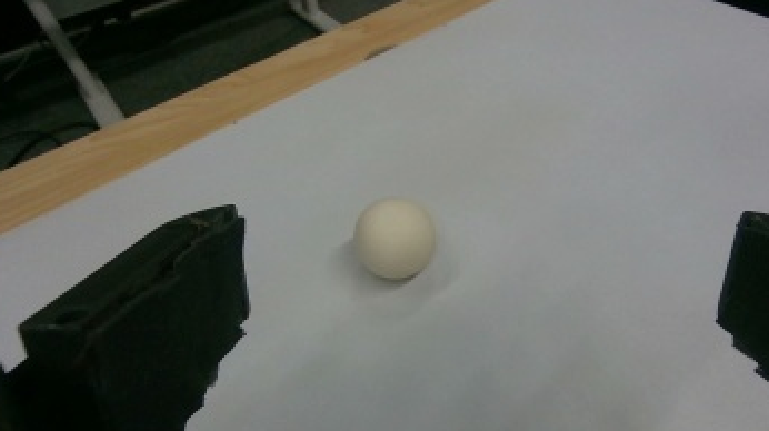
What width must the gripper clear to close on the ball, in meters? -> 0.039 metres
